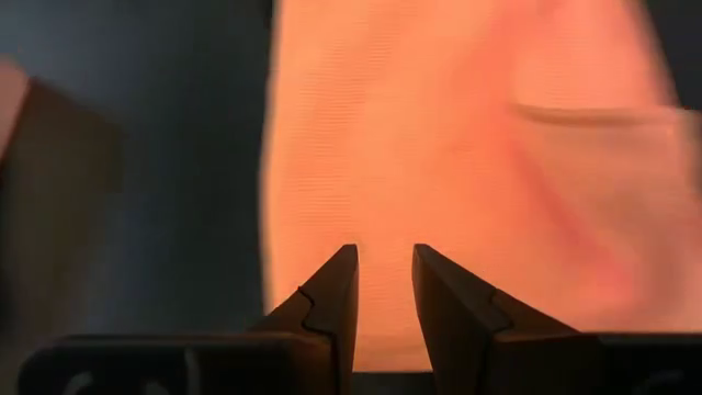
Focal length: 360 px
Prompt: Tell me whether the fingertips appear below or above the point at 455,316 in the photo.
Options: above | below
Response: above

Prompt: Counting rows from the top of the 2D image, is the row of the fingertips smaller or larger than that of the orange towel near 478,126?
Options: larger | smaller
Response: larger

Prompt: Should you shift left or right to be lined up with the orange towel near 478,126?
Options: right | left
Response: right

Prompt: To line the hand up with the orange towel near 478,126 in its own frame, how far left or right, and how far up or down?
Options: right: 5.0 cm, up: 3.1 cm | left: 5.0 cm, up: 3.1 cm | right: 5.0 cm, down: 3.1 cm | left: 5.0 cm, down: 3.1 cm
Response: right: 5.0 cm, up: 3.1 cm

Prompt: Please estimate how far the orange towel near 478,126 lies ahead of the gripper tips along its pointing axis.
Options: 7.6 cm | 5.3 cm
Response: 7.6 cm

